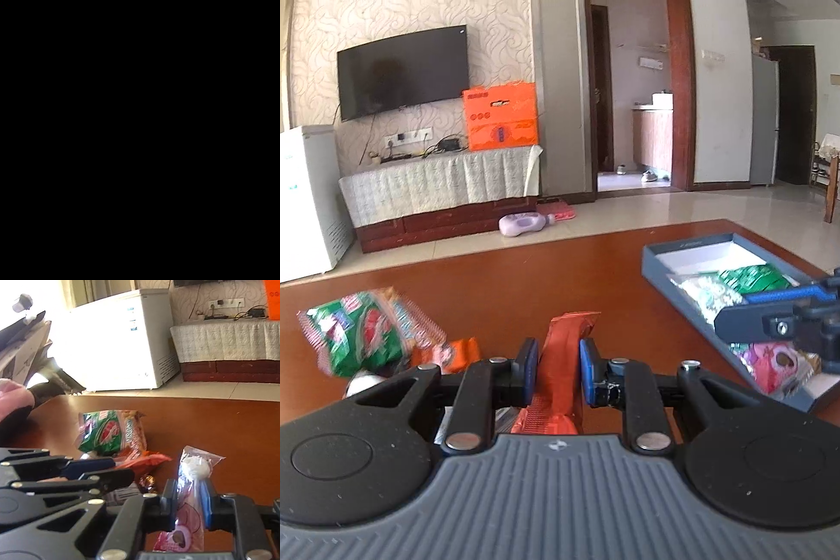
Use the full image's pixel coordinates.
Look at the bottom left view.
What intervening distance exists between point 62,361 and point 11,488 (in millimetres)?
2522

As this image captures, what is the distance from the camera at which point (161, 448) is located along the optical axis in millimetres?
414

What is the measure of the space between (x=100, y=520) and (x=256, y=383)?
194.4 cm

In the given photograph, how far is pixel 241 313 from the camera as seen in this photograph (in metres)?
1.920

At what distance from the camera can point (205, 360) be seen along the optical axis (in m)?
1.929

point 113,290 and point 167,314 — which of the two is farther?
point 113,290

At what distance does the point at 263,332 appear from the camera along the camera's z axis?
1532mm

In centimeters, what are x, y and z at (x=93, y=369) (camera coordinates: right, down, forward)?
(-45.5, -47.3, 231.2)

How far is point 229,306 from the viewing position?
195.5 cm

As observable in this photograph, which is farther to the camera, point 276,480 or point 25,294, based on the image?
point 25,294

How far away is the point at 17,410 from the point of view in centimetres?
63.2

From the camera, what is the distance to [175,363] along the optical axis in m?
2.288

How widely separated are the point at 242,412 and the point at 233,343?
146.1 centimetres

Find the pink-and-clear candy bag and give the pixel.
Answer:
(190, 486)

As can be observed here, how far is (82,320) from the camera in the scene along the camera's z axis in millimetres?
2095

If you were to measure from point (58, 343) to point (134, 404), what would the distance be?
6.804ft

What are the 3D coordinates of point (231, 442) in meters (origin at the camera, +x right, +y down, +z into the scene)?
(0.146, 0.037, 0.378)

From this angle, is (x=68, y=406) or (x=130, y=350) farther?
(x=130, y=350)
